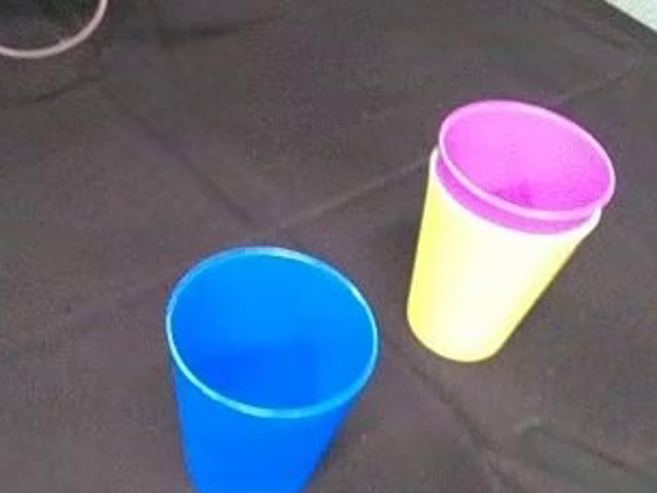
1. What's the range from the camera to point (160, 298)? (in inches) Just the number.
14.1
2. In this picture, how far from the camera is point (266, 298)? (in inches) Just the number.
11.2
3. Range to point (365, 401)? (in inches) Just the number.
13.3
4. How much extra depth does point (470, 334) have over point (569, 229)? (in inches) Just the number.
1.9
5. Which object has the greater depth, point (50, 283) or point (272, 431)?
point (50, 283)
